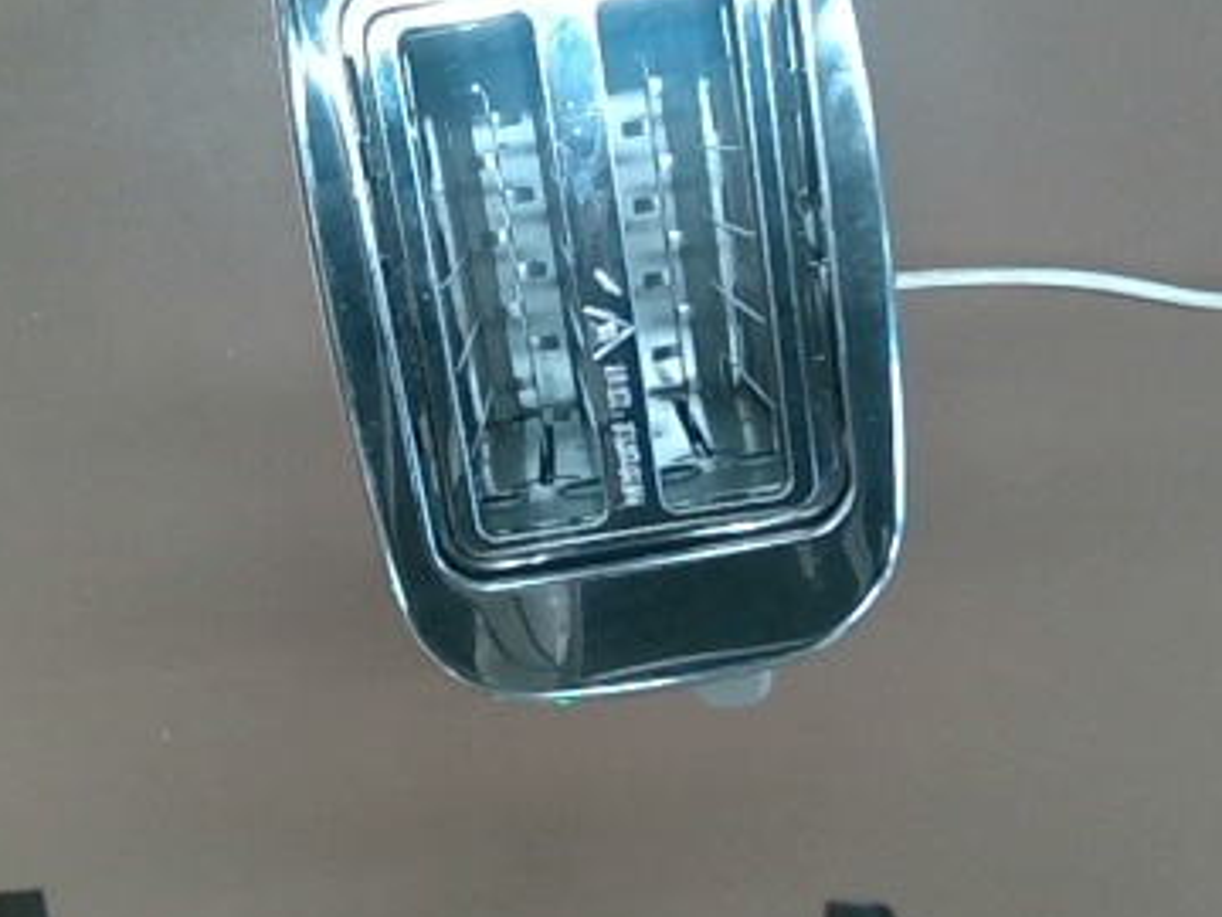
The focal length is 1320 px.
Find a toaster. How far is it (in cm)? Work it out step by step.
Location: (595, 208)
Endpoints: (317, 276), (885, 201)
Span in pixels = sqrt((885 - 317)^2 + (276 - 201)^2) = 573 px
Actual span: about 15.4 cm
Distance from the camera = focal length * actual span / span in pixels = 1320 * 15.4 / 573 = 35.5 cm
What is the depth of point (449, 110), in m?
0.35
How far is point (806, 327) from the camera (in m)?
0.36
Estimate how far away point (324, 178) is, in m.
0.35
